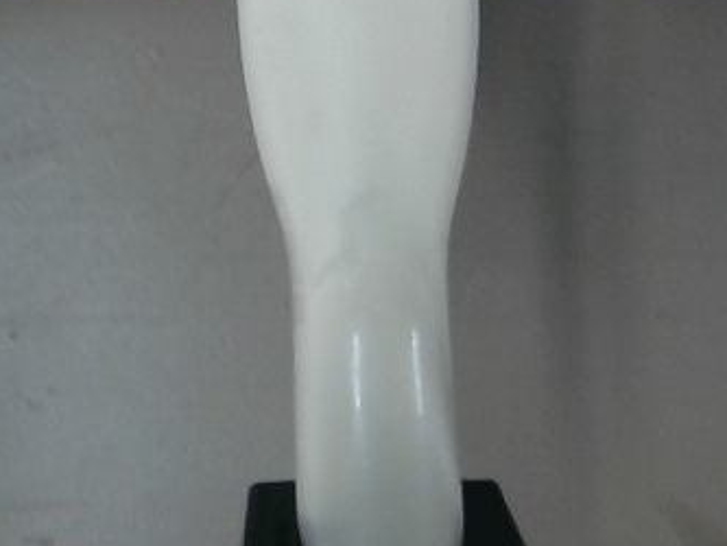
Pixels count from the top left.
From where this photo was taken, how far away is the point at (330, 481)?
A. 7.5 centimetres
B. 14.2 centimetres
B
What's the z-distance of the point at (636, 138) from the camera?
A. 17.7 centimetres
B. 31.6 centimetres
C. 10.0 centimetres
B
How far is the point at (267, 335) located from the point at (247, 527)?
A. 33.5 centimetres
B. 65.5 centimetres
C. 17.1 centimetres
C
